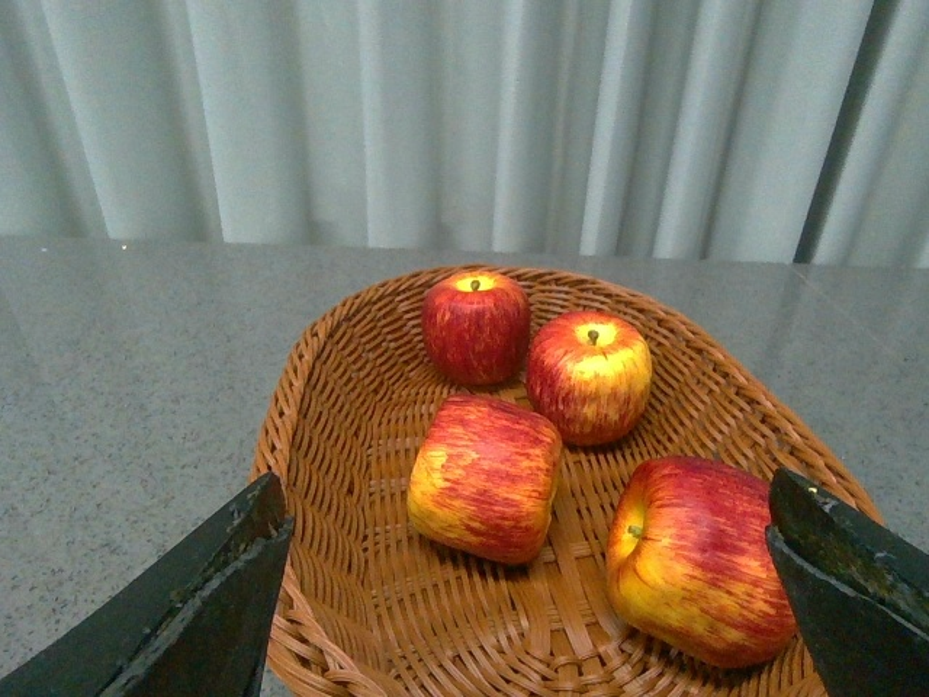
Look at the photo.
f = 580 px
<question>Determine whether the apples near (485, 477) is within 5 cm of the end-effector fingertips. Reply YES or NO.</question>
<answer>NO</answer>
